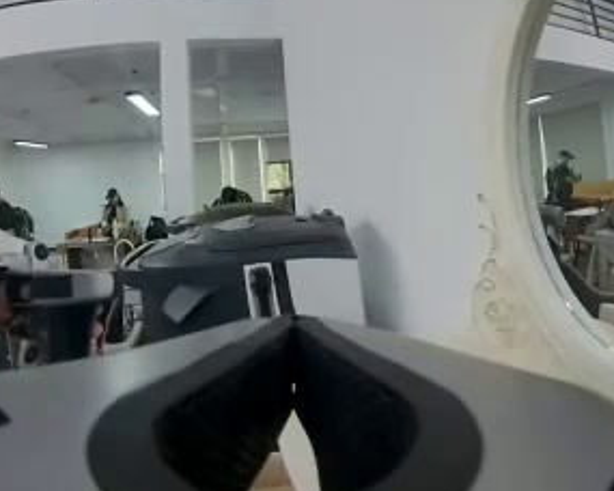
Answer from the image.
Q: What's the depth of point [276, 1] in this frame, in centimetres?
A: 223.8 centimetres.
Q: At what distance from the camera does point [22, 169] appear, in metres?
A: 4.264 metres.
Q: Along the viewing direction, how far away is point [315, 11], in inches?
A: 54.4 inches.
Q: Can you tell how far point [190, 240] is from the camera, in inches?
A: 36.7 inches.
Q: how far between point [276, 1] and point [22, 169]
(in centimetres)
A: 501.7 centimetres.
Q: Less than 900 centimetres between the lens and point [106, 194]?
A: Yes.
